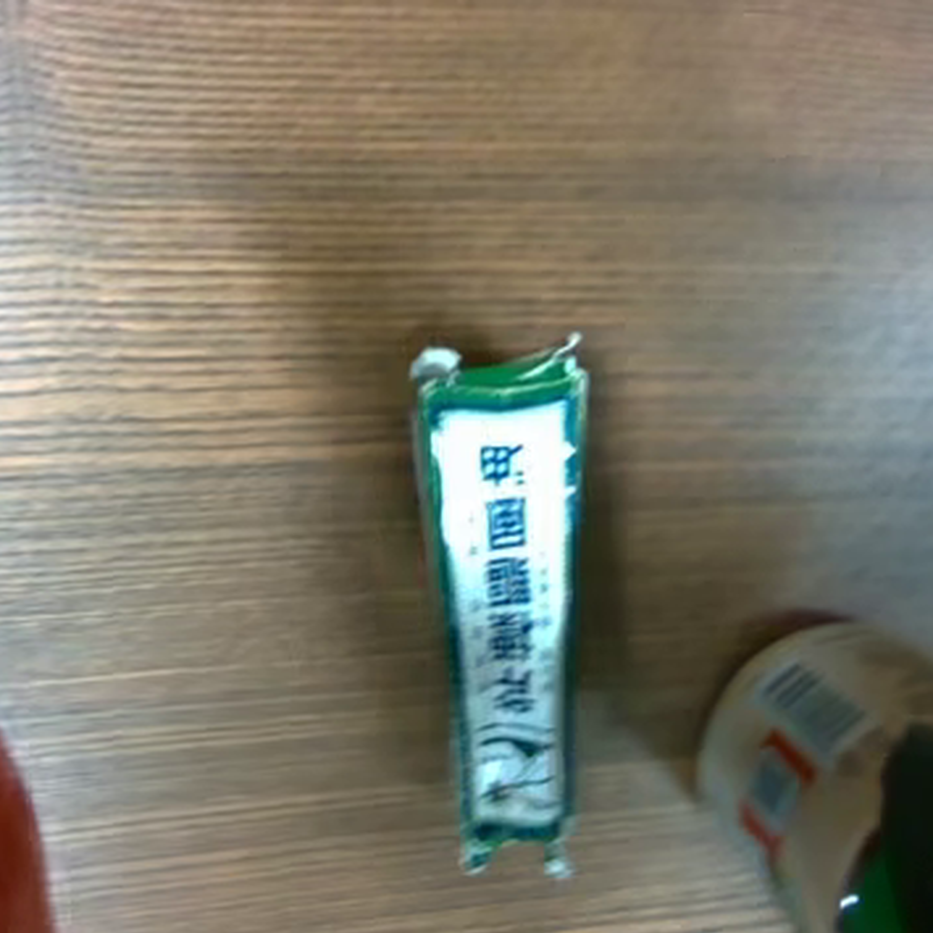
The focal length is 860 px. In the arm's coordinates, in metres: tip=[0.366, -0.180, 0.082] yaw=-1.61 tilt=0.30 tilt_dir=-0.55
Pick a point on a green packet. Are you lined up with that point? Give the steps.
Green packet: at (498, 416)
Going straight down, the gripper lands at: (381, 548)
Gap right in the image ≈ 0.016 m
Gap up in the image ≈ 0.035 m
Image right, in the arm's axes = (cos(yaw), sin(yaw)) = (cos(-1.61), sin(-1.61)) = (-0.039, -0.999)
Image up, in the arm's axes = (-sin(yaw), cos(yaw)) = (0.999, -0.039)
Move = gap right * image right + gap up * image up = 0.016 * (-0.039, -0.999) + 0.035 * (0.999, -0.039) = (0.034, -0.017) m
Target = tip + move = (0.366, -0.180) + (0.034, -0.017) = (0.400, -0.197) m
Length of the move = sqrt(0.034^2 + (-0.017)^2) = 0.038 m
Lined up (within 0.02 m)? 0.038 >= 0.02, so no
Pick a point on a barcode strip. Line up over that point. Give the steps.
Barcode strip: at (813, 710)
Going straight down, the gripper lands at: (381, 548)
Gap right in the image ≈ 0.088 m
Gap up in the image ≈ -0.031 m
Image right, in the arm's axes = (cos(yaw), sin(yaw)) = (cos(-1.61), sin(-1.61)) = (-0.039, -0.999)
Image up, in the arm's axes = (-sin(yaw), cos(yaw)) = (0.999, -0.039)
Move = gap right * image right + gap up * image up = 0.088 * (-0.039, -0.999) + (-0.031) * (0.999, -0.039) = (-0.034, -0.087) m
Target = tip + move = (0.366, -0.180) + (-0.034, -0.087) = (0.332, -0.267) m
Length of the move = sqrt((-0.034)^2 + (-0.087)^2) = 0.093 m
Lined up before moving (within 0.02 m)? 0.093 >= 0.02, so no
